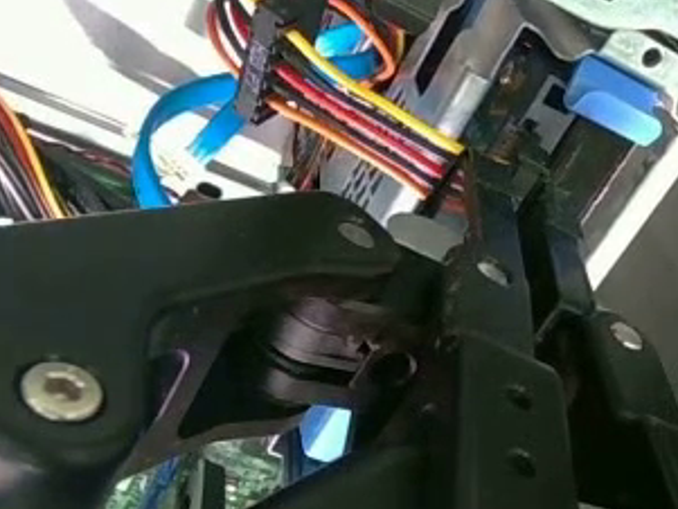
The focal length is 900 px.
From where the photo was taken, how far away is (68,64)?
0.309 metres

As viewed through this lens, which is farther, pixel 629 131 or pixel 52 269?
pixel 629 131

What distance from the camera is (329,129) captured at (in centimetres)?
16.2

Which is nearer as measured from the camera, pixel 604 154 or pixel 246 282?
pixel 246 282

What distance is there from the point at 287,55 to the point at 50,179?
0.124 metres

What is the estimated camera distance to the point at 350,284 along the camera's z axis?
0.373ft

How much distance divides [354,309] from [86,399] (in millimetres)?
46

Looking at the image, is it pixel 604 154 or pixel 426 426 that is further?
pixel 604 154

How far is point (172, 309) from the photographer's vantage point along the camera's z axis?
0.300 feet

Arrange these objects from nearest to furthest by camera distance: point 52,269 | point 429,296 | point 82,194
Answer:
1. point 52,269
2. point 429,296
3. point 82,194

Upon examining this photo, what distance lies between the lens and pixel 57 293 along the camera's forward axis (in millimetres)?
86

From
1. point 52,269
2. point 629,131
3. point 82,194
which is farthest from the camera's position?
point 82,194

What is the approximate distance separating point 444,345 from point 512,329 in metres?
0.015

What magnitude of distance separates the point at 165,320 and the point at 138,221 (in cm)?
1.5

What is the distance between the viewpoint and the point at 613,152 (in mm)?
162

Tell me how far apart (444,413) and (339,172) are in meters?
0.145

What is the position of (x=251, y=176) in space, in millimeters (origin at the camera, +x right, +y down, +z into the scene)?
(-30, -27, 318)

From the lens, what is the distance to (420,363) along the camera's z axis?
0.113m

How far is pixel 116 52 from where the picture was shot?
0.308m

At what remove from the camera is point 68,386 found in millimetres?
78

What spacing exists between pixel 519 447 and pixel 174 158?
0.638 feet

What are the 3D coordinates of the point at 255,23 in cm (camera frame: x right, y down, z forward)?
(-1.4, -3.9, 15.3)

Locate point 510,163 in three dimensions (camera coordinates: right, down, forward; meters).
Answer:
(0.031, -0.016, 0.160)
